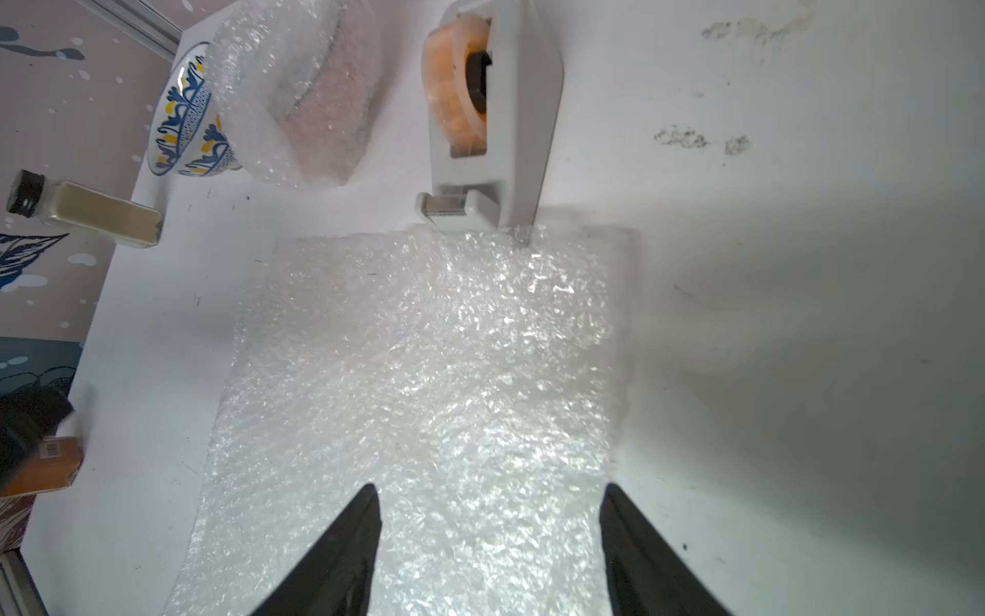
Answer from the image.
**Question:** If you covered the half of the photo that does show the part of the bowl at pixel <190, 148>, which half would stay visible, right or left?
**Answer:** right

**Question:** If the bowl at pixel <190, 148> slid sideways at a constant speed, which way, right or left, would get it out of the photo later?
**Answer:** right

